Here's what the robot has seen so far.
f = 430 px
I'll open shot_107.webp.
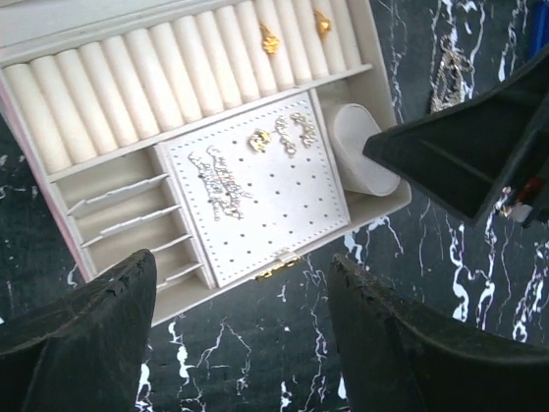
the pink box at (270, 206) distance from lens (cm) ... 27.7
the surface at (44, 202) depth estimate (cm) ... 28.9
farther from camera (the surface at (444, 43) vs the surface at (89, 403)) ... surface at (444, 43)
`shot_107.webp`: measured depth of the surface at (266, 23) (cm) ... 26.8
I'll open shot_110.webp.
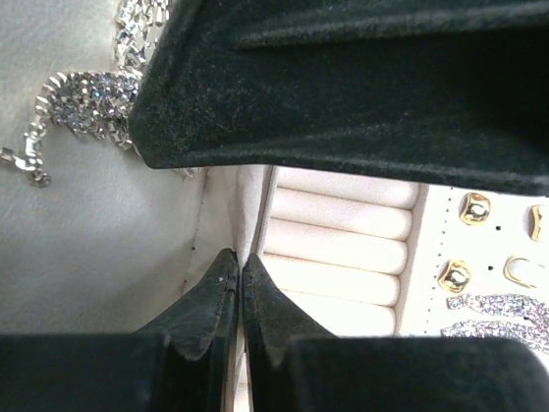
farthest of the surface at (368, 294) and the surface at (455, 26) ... surface at (368, 294)
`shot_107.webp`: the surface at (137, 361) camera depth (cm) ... 12.0
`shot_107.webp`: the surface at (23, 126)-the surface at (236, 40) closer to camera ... surface at (23, 126)
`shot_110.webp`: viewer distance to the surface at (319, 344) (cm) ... 3.3
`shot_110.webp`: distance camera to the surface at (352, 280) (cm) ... 17.4
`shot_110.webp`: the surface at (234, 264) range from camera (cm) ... 12.6
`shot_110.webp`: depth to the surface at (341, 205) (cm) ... 17.4
